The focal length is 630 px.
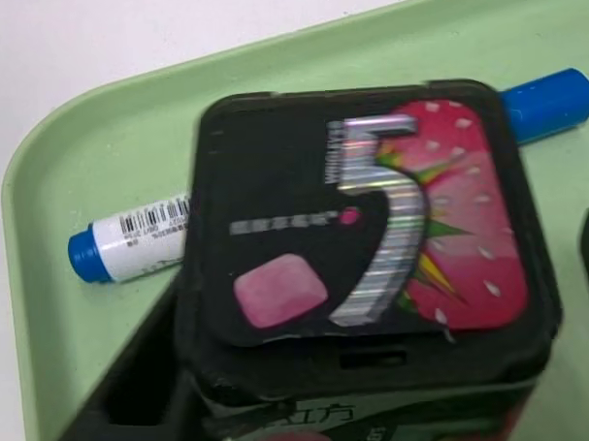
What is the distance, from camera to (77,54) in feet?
0.748

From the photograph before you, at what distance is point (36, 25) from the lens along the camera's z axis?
24.1 centimetres

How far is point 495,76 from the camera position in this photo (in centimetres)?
19.7

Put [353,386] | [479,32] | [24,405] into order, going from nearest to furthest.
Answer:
1. [353,386]
2. [24,405]
3. [479,32]

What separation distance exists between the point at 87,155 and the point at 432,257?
0.499ft

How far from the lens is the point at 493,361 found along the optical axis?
62mm

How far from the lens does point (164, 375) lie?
90 millimetres

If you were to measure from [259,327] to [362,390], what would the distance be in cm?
1.2

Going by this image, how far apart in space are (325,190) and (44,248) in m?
0.126

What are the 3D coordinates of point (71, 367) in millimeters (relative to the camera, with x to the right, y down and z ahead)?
(-53, 35, 155)

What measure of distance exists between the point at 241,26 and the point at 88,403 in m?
0.172

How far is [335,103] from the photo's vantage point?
8.1 centimetres

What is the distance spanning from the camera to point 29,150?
7.30 inches

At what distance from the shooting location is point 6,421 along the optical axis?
0.151m

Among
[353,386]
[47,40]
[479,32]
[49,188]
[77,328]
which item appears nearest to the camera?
[353,386]

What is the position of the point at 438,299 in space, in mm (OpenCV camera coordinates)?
(15, 8, 63)

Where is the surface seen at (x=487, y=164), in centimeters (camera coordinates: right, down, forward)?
(2.3, -0.7, 7.2)

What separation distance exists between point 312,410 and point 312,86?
6.02 inches

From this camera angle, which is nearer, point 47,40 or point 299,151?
point 299,151

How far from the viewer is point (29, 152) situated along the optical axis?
18.5cm

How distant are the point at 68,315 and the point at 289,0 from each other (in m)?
0.136

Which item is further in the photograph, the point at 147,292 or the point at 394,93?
the point at 147,292

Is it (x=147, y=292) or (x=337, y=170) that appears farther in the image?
(x=147, y=292)
